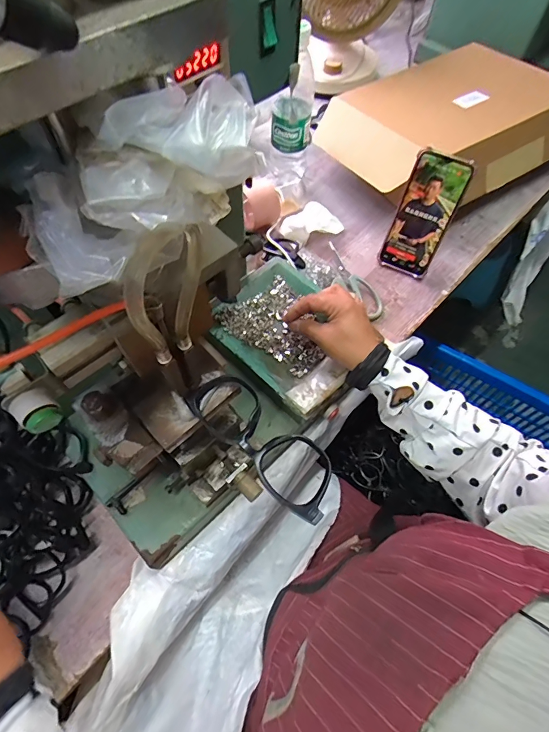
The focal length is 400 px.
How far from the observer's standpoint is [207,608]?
501 millimetres

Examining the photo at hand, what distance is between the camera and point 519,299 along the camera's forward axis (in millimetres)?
954

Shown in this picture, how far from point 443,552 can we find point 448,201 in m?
0.48

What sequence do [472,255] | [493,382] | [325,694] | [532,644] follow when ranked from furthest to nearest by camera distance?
[493,382], [472,255], [325,694], [532,644]

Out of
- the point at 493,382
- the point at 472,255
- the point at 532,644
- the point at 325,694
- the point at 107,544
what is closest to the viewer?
the point at 532,644

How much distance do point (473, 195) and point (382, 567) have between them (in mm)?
709

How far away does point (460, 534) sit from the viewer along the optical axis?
0.929 feet

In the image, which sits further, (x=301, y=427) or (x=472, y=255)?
(x=472, y=255)

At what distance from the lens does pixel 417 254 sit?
2.017 feet

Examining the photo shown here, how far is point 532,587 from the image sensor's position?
0.23m

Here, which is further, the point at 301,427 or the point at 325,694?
the point at 301,427

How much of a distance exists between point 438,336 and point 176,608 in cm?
135.4

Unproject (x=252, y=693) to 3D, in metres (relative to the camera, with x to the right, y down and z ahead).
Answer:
(-0.022, 0.319, 0.388)

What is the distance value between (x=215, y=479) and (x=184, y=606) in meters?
0.14

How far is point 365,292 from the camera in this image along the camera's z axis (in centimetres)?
61.1

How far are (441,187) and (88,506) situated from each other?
0.61 meters

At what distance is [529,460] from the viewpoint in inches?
14.35

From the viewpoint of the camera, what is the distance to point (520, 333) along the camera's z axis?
1.46 m

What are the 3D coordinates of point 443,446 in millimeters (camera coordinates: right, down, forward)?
(172, 82, 406)

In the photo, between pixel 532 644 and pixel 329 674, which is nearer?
pixel 532 644

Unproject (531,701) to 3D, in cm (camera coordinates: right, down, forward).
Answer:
(12.1, 15.8, 18.7)

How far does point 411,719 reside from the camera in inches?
7.81

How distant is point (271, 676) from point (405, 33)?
1.36 m
